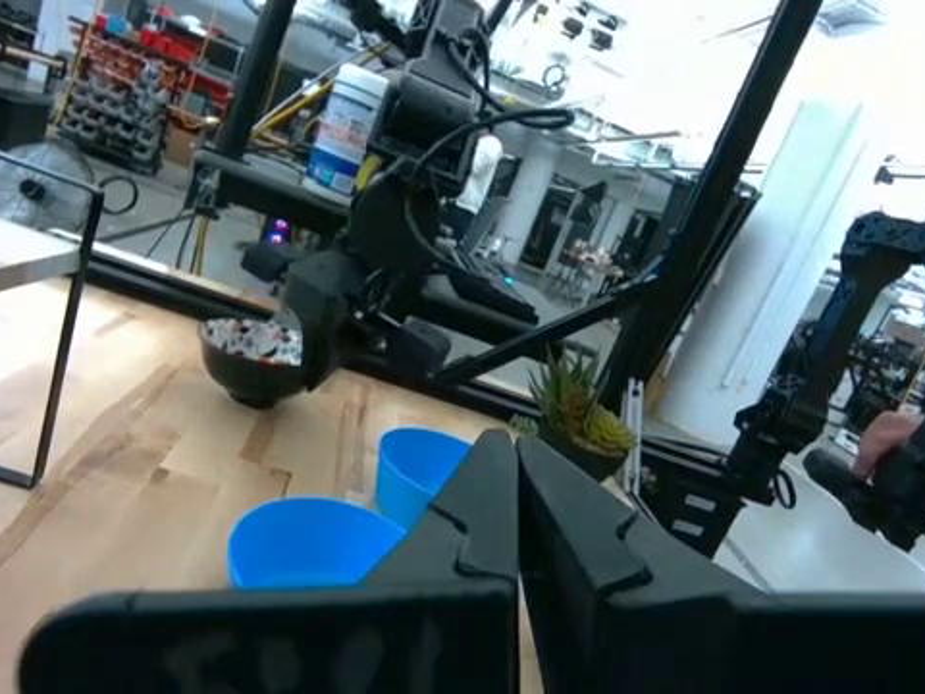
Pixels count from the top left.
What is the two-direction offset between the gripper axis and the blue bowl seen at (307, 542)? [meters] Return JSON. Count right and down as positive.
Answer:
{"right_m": -0.116, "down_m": 0.206}
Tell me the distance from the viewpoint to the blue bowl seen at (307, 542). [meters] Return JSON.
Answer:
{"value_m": 0.415}
